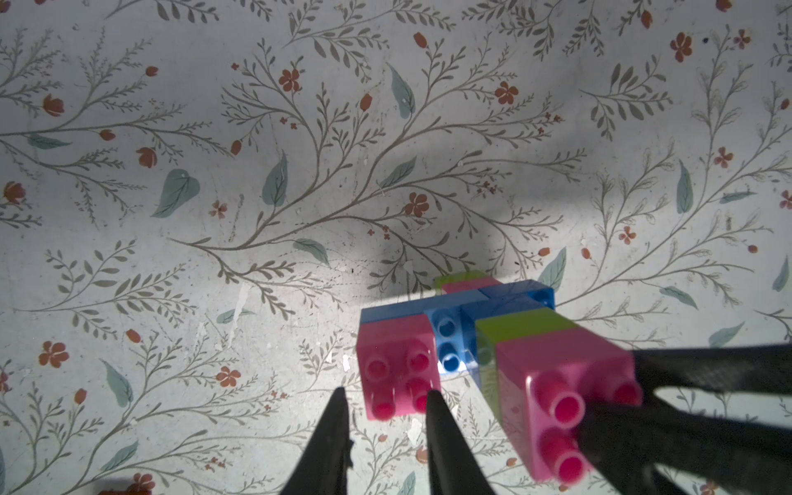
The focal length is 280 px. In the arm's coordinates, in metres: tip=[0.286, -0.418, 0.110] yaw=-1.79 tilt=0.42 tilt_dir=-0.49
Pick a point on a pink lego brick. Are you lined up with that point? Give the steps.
Pink lego brick: pixel (397, 347)
Where the gripper would land: (392, 383)
Error right in the image ≈ 0.002 m
Error up in the image ≈ 0.013 m
Image right, in the arm's axes = (cos(yaw), sin(yaw)) = (cos(-1.79), sin(-1.79)) = (-0.217, -0.976)
Image up, in the arm's axes = (-sin(yaw), cos(yaw)) = (0.976, -0.217)
Move = error right × image right + error up × image up = 0.002 × (-0.217, -0.976) + 0.013 × (0.976, -0.217) = (0.012, -0.005) m
Goal = tip + move = (0.286, -0.418) + (0.012, -0.005) = (0.298, -0.423) m
Length of the move = √(0.012² + (-0.005)²) = 0.013 m
Lined up (within 0.02 m)? 0.013 < 0.02, so yes
